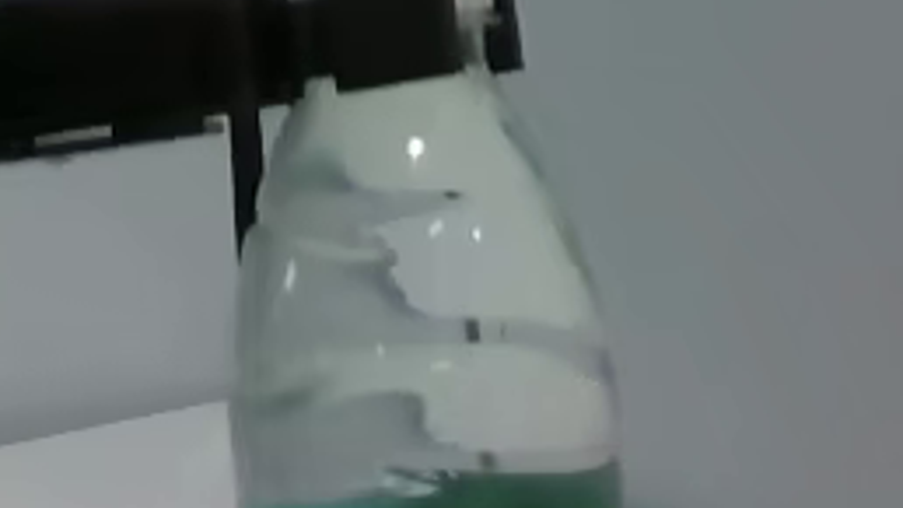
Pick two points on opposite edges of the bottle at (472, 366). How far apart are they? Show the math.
Actual size ≈ 5.5 cm
Endpoints: (235, 383), (608, 357)
Size in pixels = √((608 − 235)² + (383 − 357)²) = 374 px
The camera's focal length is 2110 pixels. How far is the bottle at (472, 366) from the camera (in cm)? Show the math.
Depth = focal length × actual size ÷ size in pixels = 2110 × 5.5 ÷ 374 = 31.0 cm
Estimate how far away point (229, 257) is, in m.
0.905
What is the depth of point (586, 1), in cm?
70.8
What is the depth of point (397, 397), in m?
0.304
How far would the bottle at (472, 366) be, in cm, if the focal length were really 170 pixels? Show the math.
Depth = focal length × actual size ÷ size in pixels = 170 × 5.5 ÷ 374 = 2.5 cm
